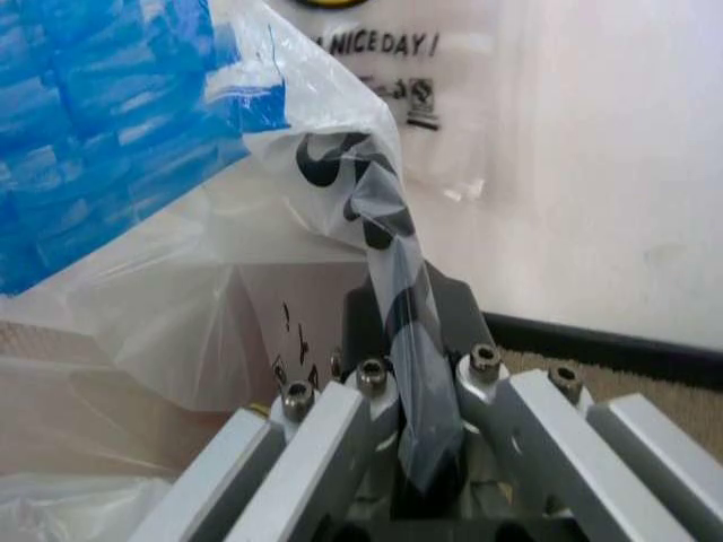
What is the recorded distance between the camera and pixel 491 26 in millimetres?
317

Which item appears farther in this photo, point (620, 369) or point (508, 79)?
point (620, 369)

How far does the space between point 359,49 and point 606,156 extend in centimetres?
26.0

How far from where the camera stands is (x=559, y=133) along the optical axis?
1.197 feet

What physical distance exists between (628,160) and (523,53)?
5.31 inches

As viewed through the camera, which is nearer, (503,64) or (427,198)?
(503,64)

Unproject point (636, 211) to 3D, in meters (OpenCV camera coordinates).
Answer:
(0.293, -0.048, 0.381)

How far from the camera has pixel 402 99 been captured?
388mm

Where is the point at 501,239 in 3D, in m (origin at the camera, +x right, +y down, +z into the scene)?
(0.178, -0.031, 0.456)

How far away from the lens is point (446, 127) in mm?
380

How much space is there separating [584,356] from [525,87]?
309 millimetres

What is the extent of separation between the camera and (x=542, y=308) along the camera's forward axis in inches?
19.34

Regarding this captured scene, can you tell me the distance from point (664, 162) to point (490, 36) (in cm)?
19.5

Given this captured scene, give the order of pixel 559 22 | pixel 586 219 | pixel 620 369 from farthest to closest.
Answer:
1. pixel 620 369
2. pixel 586 219
3. pixel 559 22

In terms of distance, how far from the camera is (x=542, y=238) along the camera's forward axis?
43.5 centimetres

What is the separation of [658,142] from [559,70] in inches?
4.23

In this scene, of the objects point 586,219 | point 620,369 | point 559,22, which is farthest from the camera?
point 620,369

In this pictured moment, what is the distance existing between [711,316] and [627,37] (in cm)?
28.2

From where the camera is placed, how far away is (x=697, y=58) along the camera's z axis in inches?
11.80

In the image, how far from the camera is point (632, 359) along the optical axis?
1.572ft

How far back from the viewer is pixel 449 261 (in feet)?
1.644

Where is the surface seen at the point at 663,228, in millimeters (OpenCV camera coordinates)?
(322, -35, 382)

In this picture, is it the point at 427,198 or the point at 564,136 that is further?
the point at 427,198
